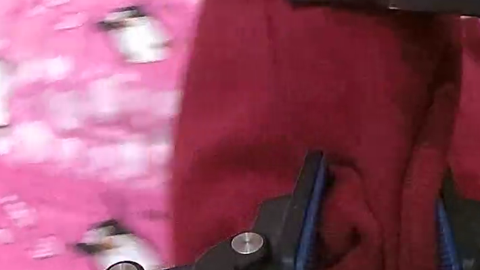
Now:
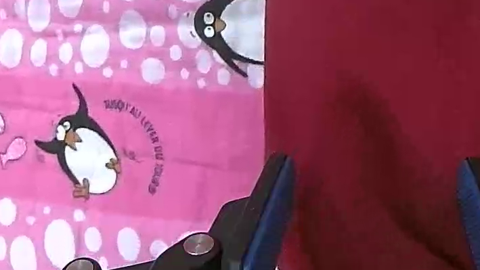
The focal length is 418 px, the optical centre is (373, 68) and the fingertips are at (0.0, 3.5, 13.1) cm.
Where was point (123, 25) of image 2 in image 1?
[153, 140]
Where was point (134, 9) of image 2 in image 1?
[162, 126]
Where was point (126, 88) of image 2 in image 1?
[157, 201]
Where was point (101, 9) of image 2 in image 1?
[132, 120]
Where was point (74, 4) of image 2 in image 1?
[105, 110]
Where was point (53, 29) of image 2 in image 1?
[83, 131]
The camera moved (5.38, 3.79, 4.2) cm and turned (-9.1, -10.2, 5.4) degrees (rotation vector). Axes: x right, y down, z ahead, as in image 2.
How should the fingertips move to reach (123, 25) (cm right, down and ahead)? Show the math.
In image 1: (153, 140)
Lens distortion: too large to triangulate
Estimated depth ~ 19.5 cm
Right of the camera ~ -13.5 cm
Down from the camera ~ -2.3 cm
From the fingertips = (right, down, depth) - fingertips = (-13.5, -2.3, 19.5) - (0.0, 3.5, 13.1) = (-13.5, -5.8, 6.4) cm
If I closed now, would that point be between the fingertips? no
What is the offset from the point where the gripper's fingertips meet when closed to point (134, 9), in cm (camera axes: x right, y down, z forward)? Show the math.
In image 1: (162, 126)
Lens distortion: too large to triangulate
Estimated depth ~ 19.8 cm
Right of the camera ~ -12.9 cm
Down from the camera ~ -3.2 cm
From the fingertips = (right, down, depth) - fingertips = (-12.9, -3.2, 19.8) - (0.0, 3.5, 13.1) = (-12.9, -6.7, 6.7) cm
If I closed now, would that point be between the fingertips? no
